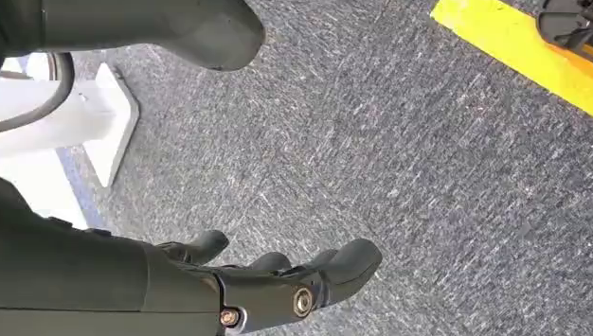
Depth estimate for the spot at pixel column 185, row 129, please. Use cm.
100.9
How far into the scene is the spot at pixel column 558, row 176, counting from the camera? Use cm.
50.4
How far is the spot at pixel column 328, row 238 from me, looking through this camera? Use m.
0.722
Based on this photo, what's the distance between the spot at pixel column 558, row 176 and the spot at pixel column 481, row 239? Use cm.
12.0
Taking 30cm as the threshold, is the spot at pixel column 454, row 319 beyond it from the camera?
Yes.
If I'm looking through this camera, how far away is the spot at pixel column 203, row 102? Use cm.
96.1
